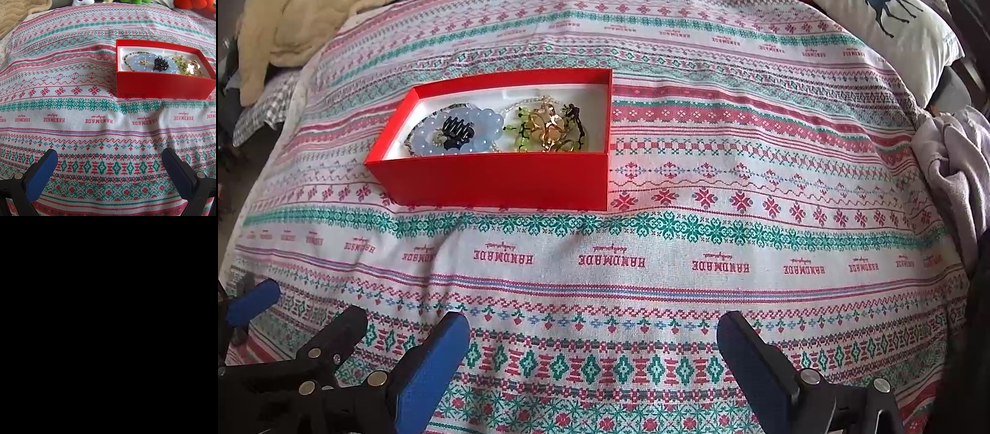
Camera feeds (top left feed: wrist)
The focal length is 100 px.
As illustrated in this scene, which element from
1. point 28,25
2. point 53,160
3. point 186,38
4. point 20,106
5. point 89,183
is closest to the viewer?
point 53,160

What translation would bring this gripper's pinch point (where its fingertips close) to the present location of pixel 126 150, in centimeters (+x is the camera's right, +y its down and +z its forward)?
(2.1, 1.8, 2.4)

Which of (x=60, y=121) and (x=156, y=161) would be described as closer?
(x=156, y=161)

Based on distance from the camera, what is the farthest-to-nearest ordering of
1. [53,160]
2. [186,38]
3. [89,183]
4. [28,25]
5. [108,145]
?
[28,25], [186,38], [108,145], [89,183], [53,160]

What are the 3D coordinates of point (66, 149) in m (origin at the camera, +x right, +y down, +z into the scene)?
(-0.059, 0.058, 0.159)

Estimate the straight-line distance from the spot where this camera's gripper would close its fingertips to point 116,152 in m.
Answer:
0.031

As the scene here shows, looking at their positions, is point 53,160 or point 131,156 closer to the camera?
point 53,160

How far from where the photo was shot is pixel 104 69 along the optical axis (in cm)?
22.5

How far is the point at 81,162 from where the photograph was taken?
0.482 feet

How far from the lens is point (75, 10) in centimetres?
34.8

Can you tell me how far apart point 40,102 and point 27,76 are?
9.1cm

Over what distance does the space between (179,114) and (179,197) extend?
127 mm

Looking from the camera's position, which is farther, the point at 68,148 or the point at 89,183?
the point at 68,148

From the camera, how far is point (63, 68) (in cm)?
22.3

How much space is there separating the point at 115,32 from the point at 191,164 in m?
0.335

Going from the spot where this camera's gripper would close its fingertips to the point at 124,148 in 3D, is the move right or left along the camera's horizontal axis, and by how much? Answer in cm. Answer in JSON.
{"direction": "right", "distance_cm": 2.0}

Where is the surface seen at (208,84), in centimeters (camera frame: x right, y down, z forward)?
(16.4, -4.1, 14.8)

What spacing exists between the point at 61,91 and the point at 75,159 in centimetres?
11.1

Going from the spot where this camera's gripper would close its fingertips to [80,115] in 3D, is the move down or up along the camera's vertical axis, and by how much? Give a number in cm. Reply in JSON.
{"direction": "up", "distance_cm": 2.7}

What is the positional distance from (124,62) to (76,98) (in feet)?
0.313

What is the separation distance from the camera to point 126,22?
0.322 m

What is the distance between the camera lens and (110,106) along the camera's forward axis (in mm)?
184

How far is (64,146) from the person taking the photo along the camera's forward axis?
0.161 meters

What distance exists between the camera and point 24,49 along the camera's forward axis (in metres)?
0.305

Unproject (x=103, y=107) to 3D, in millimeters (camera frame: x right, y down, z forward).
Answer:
(-7, -1, 184)

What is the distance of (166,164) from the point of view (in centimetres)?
9.2

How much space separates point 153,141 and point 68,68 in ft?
0.643
